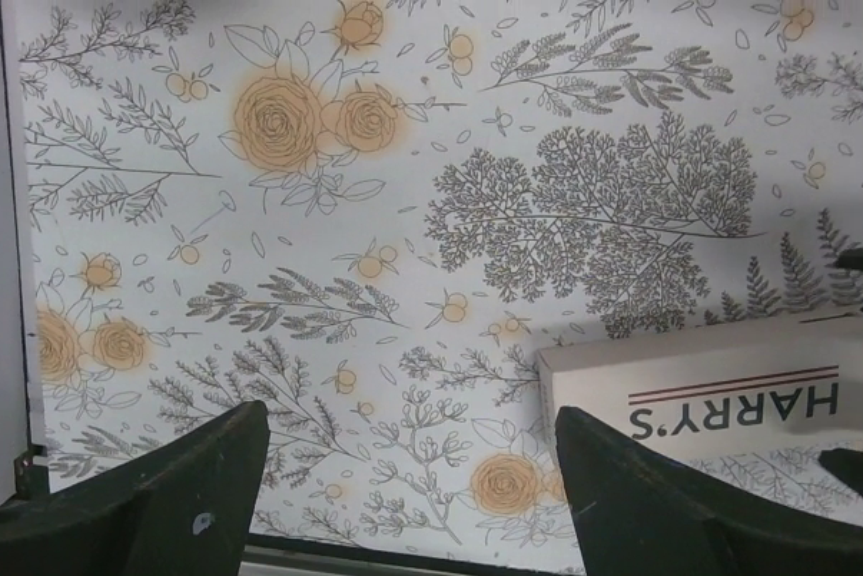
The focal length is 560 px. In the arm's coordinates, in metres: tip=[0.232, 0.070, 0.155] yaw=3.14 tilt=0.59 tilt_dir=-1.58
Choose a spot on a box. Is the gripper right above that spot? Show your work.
Box: pixel (787, 380)
Going straight down, the gripper lands at: (412, 305)
Gap right in the image ≈ 0.173 m
Gap up in the image ≈ -0.027 m
Image right, in the arm's axes = (cos(yaw), sin(yaw)) = (cos(3.14), sin(3.14)) = (-1.000, 0.002)
Image up, in the arm's axes = (-sin(yaw), cos(yaw)) = (-0.002, -1.000)
Move = gap right × image right + gap up × image up = 0.173 × (-1.000, 0.002) + (-0.027) × (-0.002, -1.000) = (-0.173, 0.027) m
Target = tip + move = (0.232, 0.070) + (-0.173, 0.027) = (0.059, 0.097) m
Distance to move = √((-0.173)² + 0.027²) = 0.175 m
Lined up (within 0.02 m)? 0.175 ≥ 0.02, so no
